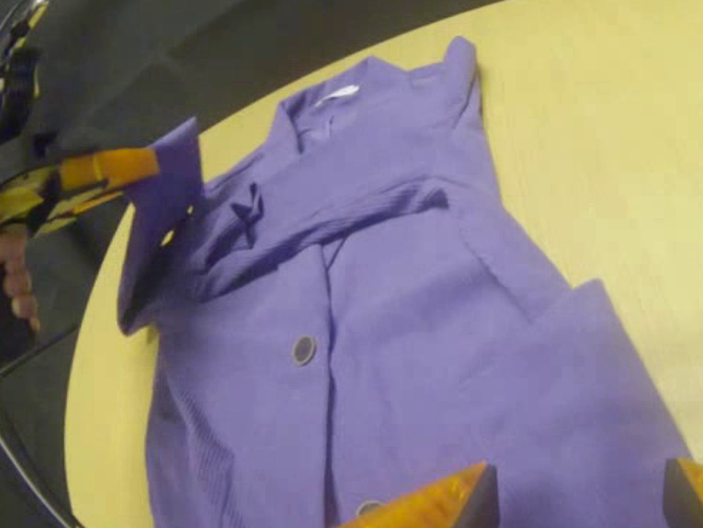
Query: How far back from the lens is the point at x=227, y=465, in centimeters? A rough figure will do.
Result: 30
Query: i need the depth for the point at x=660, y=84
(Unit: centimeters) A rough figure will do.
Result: 28
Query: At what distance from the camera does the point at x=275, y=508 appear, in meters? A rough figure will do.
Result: 0.25
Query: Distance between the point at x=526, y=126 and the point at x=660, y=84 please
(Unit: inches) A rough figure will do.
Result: 5
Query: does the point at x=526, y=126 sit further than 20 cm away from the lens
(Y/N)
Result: Y
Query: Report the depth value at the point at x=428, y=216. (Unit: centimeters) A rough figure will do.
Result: 31
